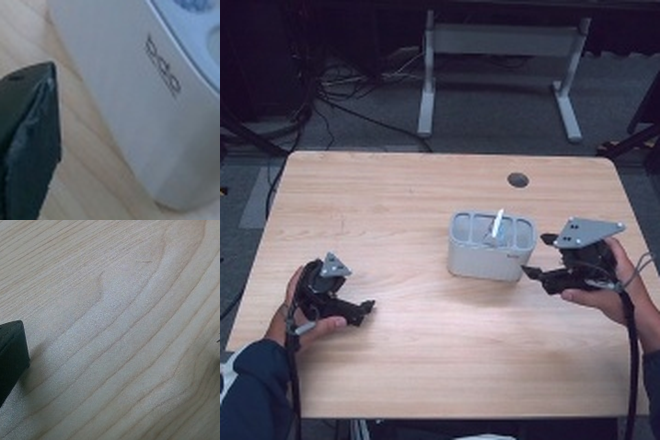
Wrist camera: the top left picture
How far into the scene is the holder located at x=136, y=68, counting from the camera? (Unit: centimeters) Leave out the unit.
16.8
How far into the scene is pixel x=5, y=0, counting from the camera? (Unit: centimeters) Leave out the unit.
26.6
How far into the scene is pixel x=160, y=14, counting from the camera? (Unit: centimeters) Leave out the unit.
13.7
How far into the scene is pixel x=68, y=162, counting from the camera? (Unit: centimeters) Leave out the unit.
23.0
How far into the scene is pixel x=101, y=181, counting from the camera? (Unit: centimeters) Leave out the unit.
22.8
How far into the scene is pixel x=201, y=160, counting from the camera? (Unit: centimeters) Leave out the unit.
16.4
